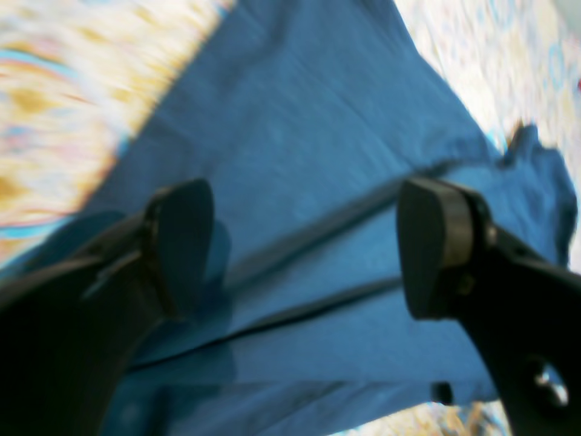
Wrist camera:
Operator: Guess how far point (457, 264) is from the lens. Round it.
Robot: The z-distance from the camera to point (457, 264) is 7 cm.
Operator: Guess how far point (473, 248) is from the lens. Round it.
Robot: The z-distance from the camera to point (473, 248) is 7 cm.
Operator: Guess how far the t-shirt seen at (310, 122) is from the lens. Round it.
Robot: The z-distance from the camera to the t-shirt seen at (310, 122) is 26 cm.
Operator: Guess how far point (393, 92) is from the lens. Round it.
Robot: The z-distance from the camera to point (393, 92) is 31 cm.
Operator: Guess how far point (105, 174) is from the lens. Round it.
Robot: The z-distance from the camera to point (105, 174) is 18 cm.
Operator: Guess how far point (511, 83) is from the lens. Round it.
Robot: The z-distance from the camera to point (511, 83) is 48 cm.
Operator: which one is more distant point (129, 399) or point (478, 23)
Robot: Depth comparison of point (129, 399) and point (478, 23): the farther is point (478, 23).
